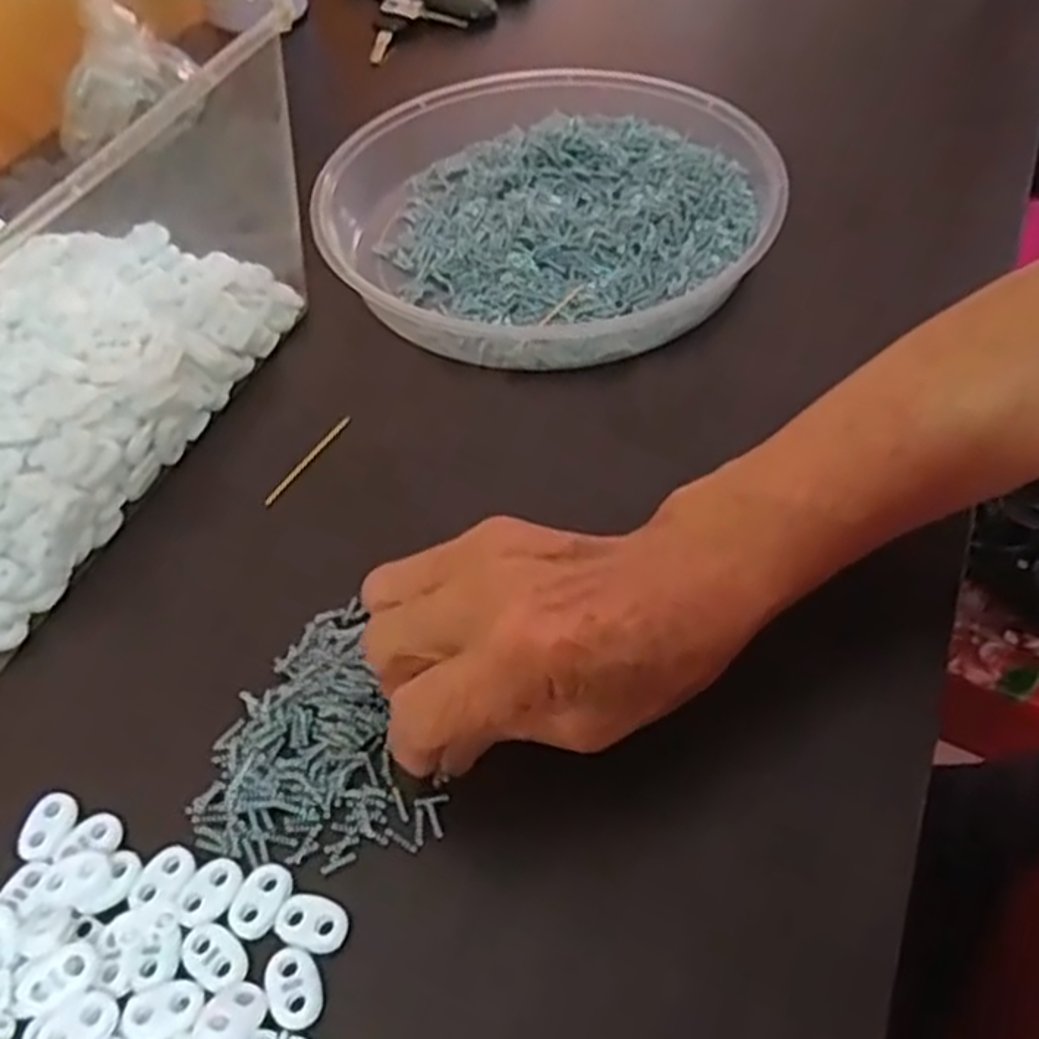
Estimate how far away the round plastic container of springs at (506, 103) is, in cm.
49.4
